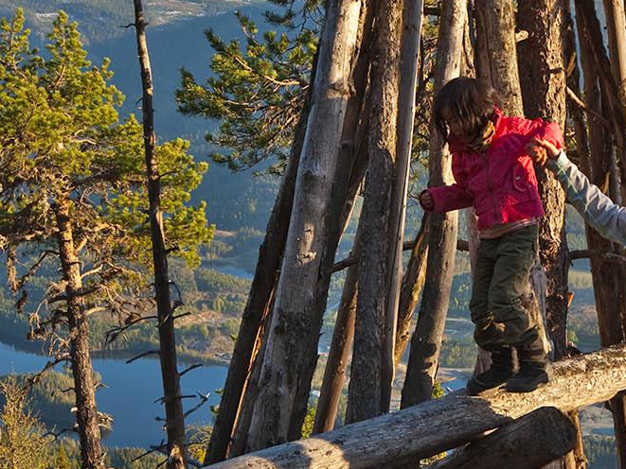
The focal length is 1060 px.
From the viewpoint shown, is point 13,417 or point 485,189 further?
point 13,417

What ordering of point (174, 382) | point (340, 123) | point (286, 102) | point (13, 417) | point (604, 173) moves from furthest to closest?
point (13, 417), point (174, 382), point (286, 102), point (604, 173), point (340, 123)

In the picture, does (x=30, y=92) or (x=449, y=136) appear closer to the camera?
(x=449, y=136)

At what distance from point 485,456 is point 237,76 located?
836cm

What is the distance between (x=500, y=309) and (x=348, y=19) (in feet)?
5.82

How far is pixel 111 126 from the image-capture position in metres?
17.5

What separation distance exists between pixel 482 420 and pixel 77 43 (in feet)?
49.1

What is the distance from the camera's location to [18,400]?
20921mm

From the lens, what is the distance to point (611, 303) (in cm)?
685

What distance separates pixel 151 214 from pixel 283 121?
99.1 inches

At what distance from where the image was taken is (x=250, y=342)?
6.56 m

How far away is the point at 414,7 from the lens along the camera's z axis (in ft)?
17.3

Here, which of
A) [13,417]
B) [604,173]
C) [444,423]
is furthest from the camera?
[13,417]

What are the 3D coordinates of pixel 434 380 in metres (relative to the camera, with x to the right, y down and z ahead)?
(0.59, 0.71, 5.07)

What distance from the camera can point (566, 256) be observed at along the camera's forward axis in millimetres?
6103

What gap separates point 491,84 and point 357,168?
33.0 inches

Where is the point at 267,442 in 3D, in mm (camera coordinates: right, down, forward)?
(-209, 977, 4930)

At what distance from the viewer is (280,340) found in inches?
198

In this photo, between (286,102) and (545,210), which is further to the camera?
(286,102)

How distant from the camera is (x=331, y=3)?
18.3 ft

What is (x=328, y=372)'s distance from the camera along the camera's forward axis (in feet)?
18.6

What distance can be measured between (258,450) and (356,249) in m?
1.08

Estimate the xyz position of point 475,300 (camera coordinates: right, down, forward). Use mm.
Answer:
(759, 306, 4874)
